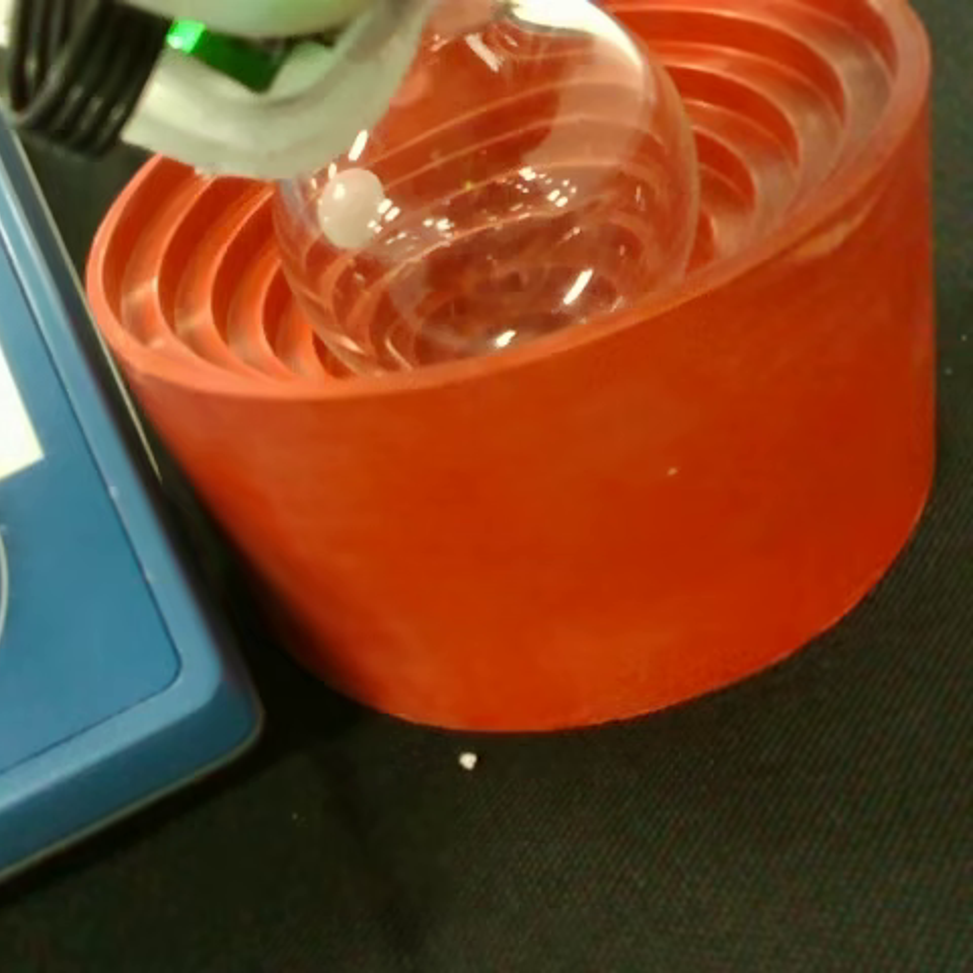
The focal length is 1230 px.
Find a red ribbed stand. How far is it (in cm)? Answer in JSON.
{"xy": [588, 487], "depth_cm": 11.4}
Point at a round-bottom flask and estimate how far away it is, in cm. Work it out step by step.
Location: (487, 205)
Opposite edges: (280, 244), (680, 103)
Size in pixels = sqrt((680 - 280)^2 + (244 - 103)^2) = 424 px
True size ≈ 4.7 cm
Depth = focal length * true size / size in pixels = 1230 * 4.7 / 424 = 13.6 cm
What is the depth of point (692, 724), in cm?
13.0
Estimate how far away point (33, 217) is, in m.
0.160
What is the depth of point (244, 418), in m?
0.118
